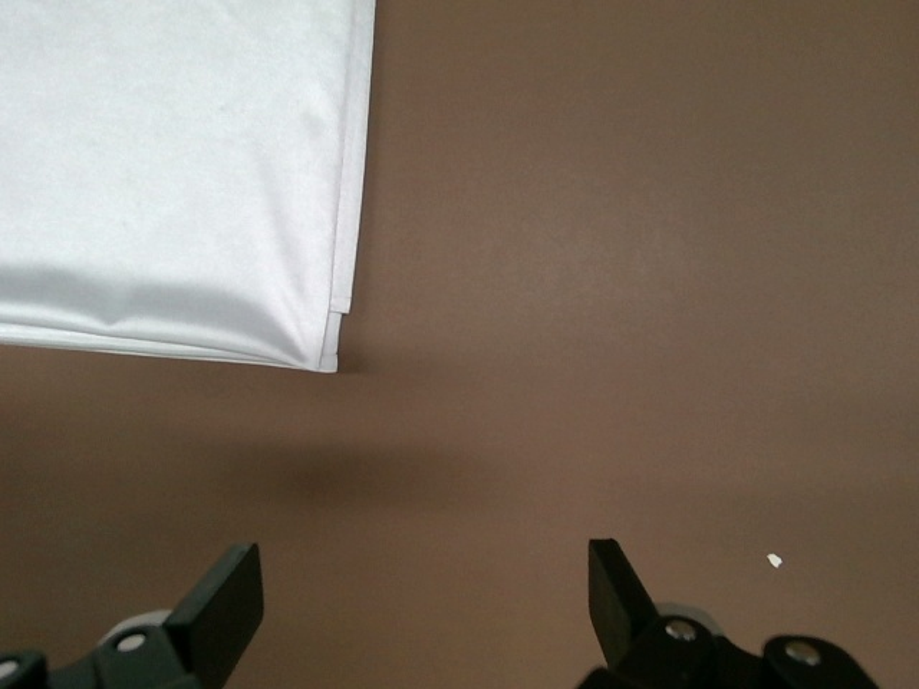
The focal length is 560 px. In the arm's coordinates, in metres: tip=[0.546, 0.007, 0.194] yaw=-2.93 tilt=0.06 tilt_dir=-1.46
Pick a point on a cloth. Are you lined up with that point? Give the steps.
Cloth: pixel (183, 137)
Where the gripper would land: (441, 421)
Gap right in the image ≈ -0.157 m
Gap up in the image ≈ 0.183 m
Image right, in the arm's axes = (cos(yaw), sin(yaw)) = (cos(-2.93), sin(-2.93)) = (-0.978, -0.210)
Image up, in the arm's axes = (-sin(yaw), cos(yaw)) = (0.210, -0.978)
Move = gap right * image right + gap up * image up = -0.157 * (-0.978, -0.210) + 0.183 * (0.210, -0.978) = (0.192, -0.146) m
New position = tip + move = (0.546, 0.007) + (0.192, -0.146) = (0.738, -0.139) m
Length of the move = sqrt(0.192^2 + (-0.146)^2) = 0.241 m
Lined up (within 0.02 m)? 0.241 >= 0.02, so no
